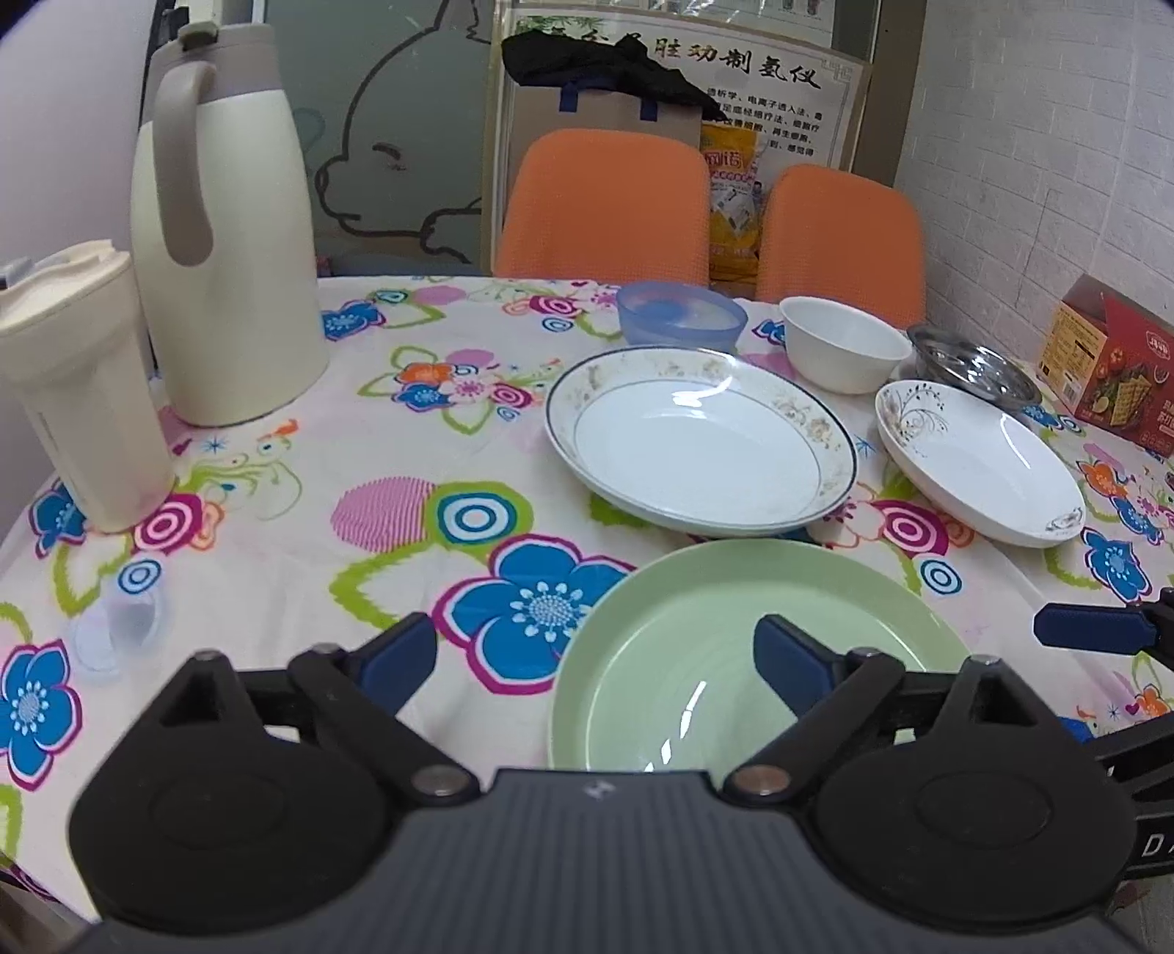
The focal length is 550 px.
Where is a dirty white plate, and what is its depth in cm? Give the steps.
Location: (690, 439)
Edge pixels: (546, 405), (855, 478)
Apparent size = sqrt((855 - 546)^2 + (478 - 405)^2) = 318 px
Actual size ≈ 17.3 cm
Distance from the camera = focal length * actual size / apparent size = 550 * 17.3 / 318 = 29.9 cm
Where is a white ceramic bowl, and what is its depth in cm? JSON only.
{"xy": [853, 365], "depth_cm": 37.4}
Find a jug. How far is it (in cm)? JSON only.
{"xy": [221, 240], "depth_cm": 23.0}
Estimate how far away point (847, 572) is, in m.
0.238
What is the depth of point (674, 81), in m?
0.964
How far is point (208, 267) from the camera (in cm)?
23.3
